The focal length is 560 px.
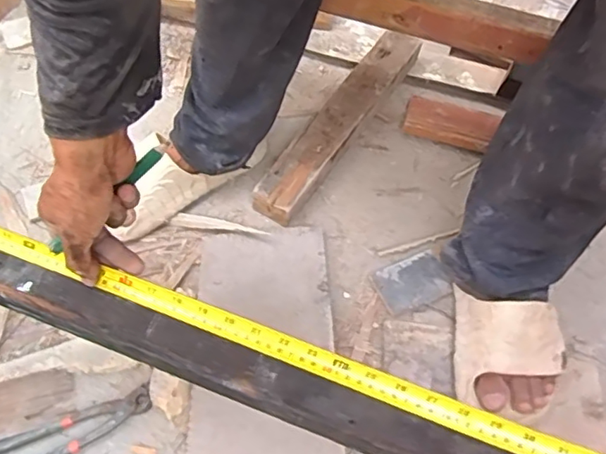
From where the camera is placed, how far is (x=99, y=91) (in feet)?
1.250

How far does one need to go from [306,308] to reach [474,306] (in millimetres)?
217

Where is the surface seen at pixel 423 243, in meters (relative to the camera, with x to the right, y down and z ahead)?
(0.177, 0.024, 0.858)

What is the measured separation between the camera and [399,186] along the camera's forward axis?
36.16 inches

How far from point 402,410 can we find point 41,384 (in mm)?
482

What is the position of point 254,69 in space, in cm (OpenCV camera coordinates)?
(-6.4, -20.3, 72.6)

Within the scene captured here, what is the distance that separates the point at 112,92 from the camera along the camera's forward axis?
387mm

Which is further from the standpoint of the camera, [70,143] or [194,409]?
[194,409]

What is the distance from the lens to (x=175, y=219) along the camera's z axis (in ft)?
2.766

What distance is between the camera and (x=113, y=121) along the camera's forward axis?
1.333 ft

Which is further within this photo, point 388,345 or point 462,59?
point 462,59

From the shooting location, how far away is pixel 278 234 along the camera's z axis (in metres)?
0.828

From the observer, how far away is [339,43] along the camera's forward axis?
105.5 centimetres

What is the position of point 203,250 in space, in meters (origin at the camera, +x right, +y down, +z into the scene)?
(-0.145, 0.035, 0.811)

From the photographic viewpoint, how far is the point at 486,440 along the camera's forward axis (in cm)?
45.2

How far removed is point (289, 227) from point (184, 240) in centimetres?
15.8

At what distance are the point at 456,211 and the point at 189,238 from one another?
0.414m

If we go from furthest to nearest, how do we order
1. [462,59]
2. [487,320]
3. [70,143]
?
[462,59] → [487,320] → [70,143]

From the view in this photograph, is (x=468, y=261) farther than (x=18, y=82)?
No

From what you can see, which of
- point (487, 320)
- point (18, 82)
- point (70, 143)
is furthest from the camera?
point (18, 82)

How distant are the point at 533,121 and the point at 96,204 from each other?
0.448 metres

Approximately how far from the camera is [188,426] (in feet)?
2.249

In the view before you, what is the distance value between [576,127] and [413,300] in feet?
1.088
